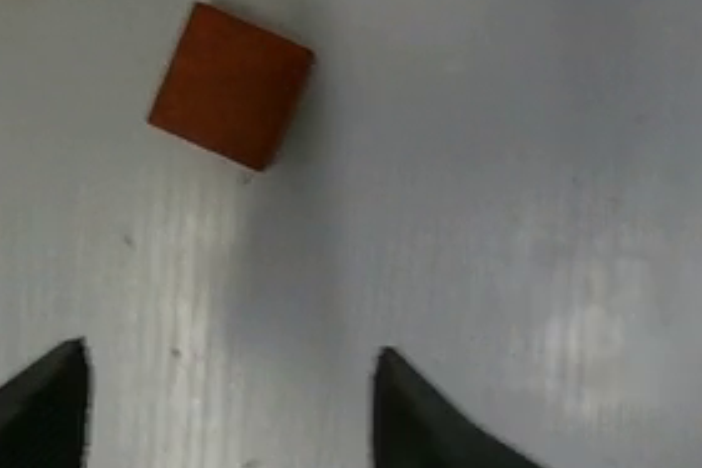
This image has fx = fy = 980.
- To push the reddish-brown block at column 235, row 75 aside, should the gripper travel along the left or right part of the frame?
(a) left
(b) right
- a
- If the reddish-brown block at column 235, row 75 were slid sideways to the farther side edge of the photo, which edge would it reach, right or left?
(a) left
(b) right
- b
